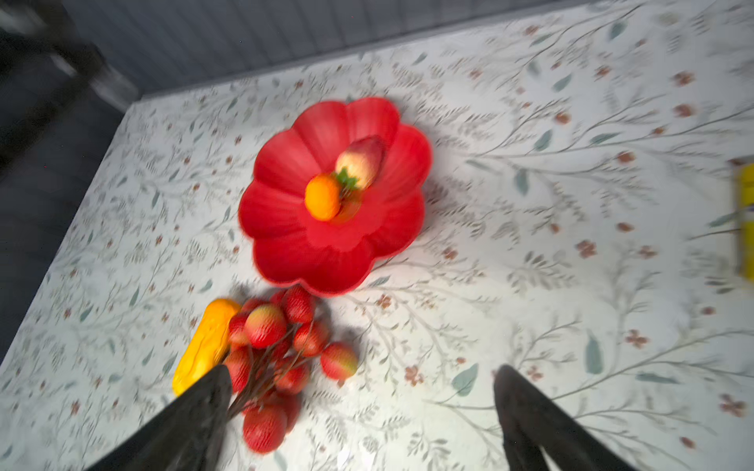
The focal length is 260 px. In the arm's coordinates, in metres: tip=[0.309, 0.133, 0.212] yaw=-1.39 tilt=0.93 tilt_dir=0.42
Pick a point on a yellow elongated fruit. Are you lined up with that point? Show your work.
Yellow elongated fruit: pixel (202, 357)
Where the gripper would land if lowered vertically: (422, 364)
Gap right in the picture ≈ -0.244 m
Gap up in the picture ≈ 0.009 m
Picture right, in the arm's axes = (cos(yaw), sin(yaw)) = (cos(-1.39), sin(-1.39)) = (0.180, -0.984)
Picture up, in the arm's axes = (-sin(yaw), cos(yaw)) = (0.984, 0.180)
Move = gap right × picture right + gap up × picture up = -0.244 × (0.180, -0.984) + 0.009 × (0.984, 0.180) = (-0.035, 0.242) m
Target = tip + move = (0.309, 0.133) + (-0.035, 0.242) = (0.274, 0.375) m
Distance to move = √((-0.035)² + 0.242²) = 0.245 m
Lined up (within 0.02 m)? 0.245 ≥ 0.02, so no
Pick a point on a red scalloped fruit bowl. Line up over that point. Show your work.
Red scalloped fruit bowl: pixel (323, 256)
Where the gripper would land if lowered vertically: (422, 364)
Gap right in the picture ≈ -0.111 m
Gap up in the picture ≈ 0.119 m
Picture right, in the arm's axes = (cos(yaw), sin(yaw)) = (cos(-1.39), sin(-1.39)) = (0.180, -0.984)
Picture up, in the arm's axes = (-sin(yaw), cos(yaw)) = (0.984, 0.180)
Move = gap right × picture right + gap up × picture up = -0.111 × (0.180, -0.984) + 0.119 × (0.984, 0.180) = (0.097, 0.131) m
Target = tip + move = (0.309, 0.133) + (0.097, 0.131) = (0.406, 0.264) m
Distance to move = √(0.097² + 0.131²) = 0.163 m
Already lined up (within 0.02 m)? 0.163 ≥ 0.02, so no
